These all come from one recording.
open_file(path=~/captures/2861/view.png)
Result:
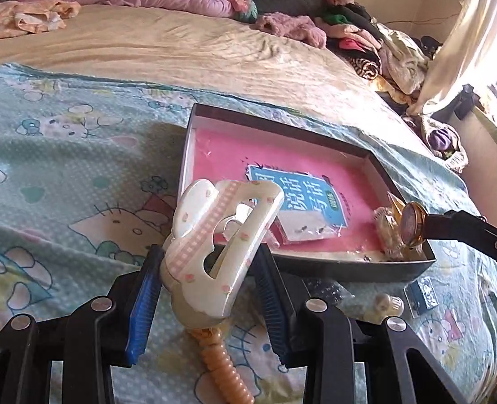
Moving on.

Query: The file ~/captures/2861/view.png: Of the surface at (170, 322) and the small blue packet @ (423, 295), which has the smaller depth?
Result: The surface at (170, 322), by the look of it.
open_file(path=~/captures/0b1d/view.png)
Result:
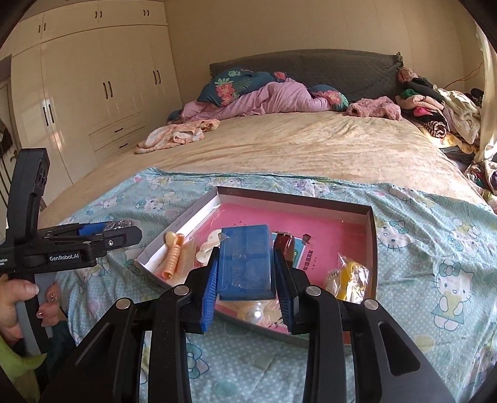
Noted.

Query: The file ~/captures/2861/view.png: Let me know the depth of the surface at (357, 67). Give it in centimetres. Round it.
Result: I'd say 148 cm.
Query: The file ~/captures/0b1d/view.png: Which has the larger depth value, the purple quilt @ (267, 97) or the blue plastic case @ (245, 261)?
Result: Probably the purple quilt.
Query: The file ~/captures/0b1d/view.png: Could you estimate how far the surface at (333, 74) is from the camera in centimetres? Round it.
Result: The depth is 146 cm.
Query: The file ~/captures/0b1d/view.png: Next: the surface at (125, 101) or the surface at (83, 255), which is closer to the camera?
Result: The surface at (83, 255), by the look of it.
